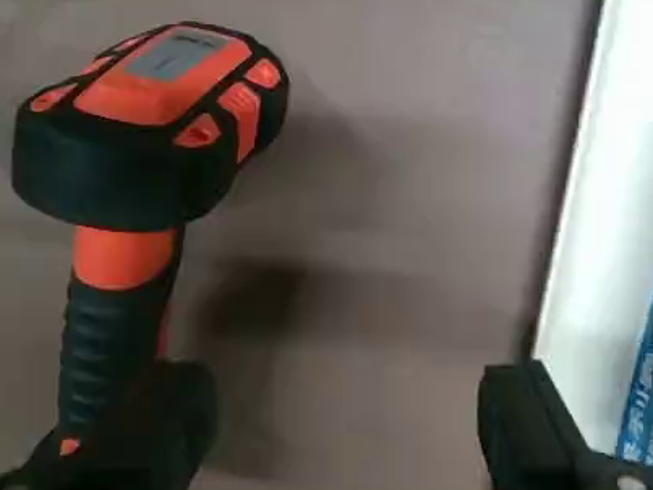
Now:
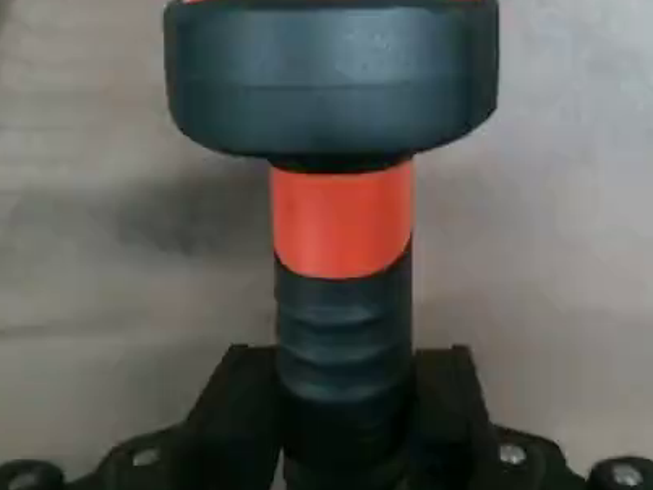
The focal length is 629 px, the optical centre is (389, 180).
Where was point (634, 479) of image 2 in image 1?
on the gripper
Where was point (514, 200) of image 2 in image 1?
[295, 201]
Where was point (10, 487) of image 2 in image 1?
on the gripper
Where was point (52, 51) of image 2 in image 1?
out of view
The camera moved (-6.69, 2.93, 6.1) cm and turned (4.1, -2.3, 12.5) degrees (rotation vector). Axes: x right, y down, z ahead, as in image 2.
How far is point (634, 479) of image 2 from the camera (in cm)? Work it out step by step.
Match in image 1: it moves with the camera, so can't triangulate
Estimated depth ≈ 9.6 cm
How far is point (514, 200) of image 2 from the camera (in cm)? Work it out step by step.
Match in image 1: (295, 201)
Lens distortion: small
With the camera's turn undone = (295, 201) rotated by (-4.1, 2.3, -12.5) degrees = (332, 263)
Disparity in x = 332 - 514 = -182 px
Pixels from centre = 332 - 389 = -57 px
Depth = (focal length × move right - pixels from centre × move ahead) / disparity = (629 × (-6.69) - (-57) × 6.1) / (-182) = (-4208.01 - (-347.7)) / (-182) = -3860.31 / (-182) = 21.2 cm
